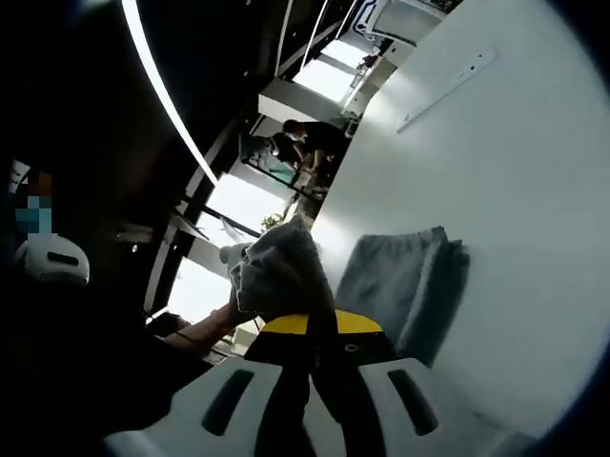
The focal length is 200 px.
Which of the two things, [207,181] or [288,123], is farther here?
[207,181]

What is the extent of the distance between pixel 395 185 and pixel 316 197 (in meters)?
2.08

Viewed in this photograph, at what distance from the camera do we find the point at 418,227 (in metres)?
0.20

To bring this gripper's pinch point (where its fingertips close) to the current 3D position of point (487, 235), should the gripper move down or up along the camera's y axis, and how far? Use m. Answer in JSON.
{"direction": "up", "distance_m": 0.045}

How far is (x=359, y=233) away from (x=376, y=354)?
287 mm

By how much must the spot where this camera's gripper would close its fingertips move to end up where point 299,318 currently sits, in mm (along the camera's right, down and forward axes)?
(-20, -4, -30)

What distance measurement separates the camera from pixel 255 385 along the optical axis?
0.05 m

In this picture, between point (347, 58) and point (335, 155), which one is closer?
point (335, 155)

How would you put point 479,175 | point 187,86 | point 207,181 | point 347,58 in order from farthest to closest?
point 347,58
point 207,181
point 187,86
point 479,175

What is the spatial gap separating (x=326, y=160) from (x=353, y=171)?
5.755ft

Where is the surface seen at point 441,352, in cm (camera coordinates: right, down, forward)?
(8.9, 9.4, 10.0)

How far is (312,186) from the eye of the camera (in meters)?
2.25

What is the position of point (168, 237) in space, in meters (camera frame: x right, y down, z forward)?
(-3.014, 0.329, 3.297)

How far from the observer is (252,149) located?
1838 mm

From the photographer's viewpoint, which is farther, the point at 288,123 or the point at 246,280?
the point at 288,123

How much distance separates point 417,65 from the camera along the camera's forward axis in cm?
42.5

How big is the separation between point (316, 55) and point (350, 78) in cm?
129.0

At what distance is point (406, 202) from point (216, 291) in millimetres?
4675

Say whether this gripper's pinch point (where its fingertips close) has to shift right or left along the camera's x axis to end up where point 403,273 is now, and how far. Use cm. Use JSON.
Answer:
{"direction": "right", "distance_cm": 7.4}

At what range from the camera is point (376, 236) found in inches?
10.14

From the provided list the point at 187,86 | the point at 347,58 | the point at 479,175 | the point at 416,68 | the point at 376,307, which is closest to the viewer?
the point at 479,175

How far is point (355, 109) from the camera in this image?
9.689 ft

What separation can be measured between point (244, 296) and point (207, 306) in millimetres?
4871

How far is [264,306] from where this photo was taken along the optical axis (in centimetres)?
10.5

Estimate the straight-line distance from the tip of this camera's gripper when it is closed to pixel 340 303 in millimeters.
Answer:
150

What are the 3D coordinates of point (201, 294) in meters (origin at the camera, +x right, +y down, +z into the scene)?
(-2.624, 1.681, 3.866)

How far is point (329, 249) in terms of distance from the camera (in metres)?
0.47
